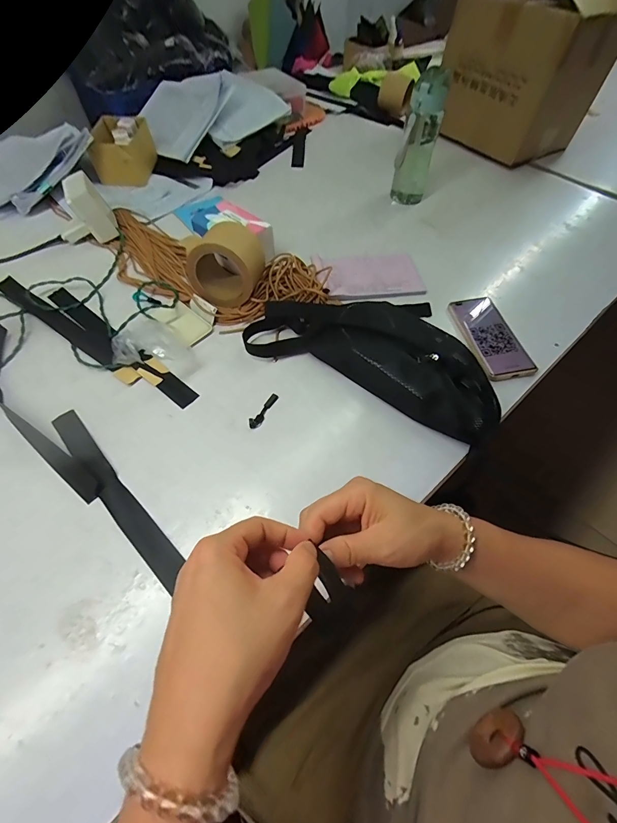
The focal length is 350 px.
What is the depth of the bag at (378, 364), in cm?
52.7
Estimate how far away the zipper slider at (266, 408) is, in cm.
48.8
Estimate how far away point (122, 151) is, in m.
0.76
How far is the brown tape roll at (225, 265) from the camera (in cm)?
56.5
